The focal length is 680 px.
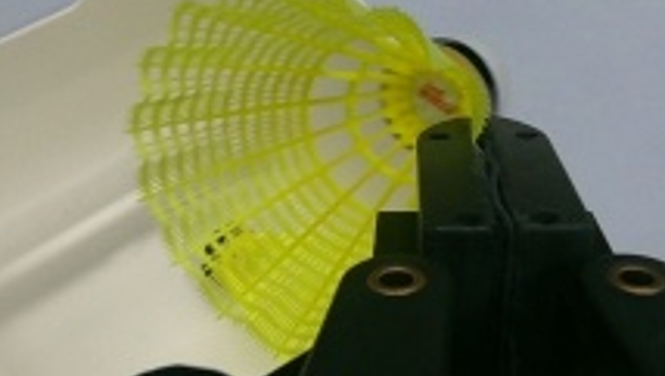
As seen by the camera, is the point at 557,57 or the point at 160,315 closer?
the point at 160,315

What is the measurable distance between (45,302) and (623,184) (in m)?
0.271

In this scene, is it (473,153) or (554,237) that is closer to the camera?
(554,237)

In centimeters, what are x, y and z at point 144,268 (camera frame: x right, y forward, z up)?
(-8.0, 30.5, -3.5)

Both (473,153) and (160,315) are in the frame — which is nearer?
(473,153)

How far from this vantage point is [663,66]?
352mm

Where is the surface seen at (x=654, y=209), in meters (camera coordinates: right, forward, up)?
(0.162, 0.320, -0.011)

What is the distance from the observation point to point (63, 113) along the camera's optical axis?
0.943 feet

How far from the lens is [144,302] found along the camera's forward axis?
0.983ft

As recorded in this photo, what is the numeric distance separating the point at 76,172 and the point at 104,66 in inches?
2.29

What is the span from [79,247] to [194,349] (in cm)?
6.8

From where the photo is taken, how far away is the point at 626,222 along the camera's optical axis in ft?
1.040

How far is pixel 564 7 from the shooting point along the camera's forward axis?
366 mm

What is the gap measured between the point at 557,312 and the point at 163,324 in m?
0.237

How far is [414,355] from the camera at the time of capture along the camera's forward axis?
0.066 meters

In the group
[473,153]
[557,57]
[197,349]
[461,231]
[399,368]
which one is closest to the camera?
[399,368]

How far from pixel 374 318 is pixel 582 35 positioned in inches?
13.04

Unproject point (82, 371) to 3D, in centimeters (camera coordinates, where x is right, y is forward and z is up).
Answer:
(-10.0, 28.9, -7.5)

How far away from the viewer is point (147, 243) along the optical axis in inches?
12.17

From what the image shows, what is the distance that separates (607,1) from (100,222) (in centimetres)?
28.9

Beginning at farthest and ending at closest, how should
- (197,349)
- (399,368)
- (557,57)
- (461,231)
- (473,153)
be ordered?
(557,57) → (197,349) → (473,153) → (461,231) → (399,368)

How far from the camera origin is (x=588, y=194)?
1.058ft

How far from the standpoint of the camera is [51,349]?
0.958ft
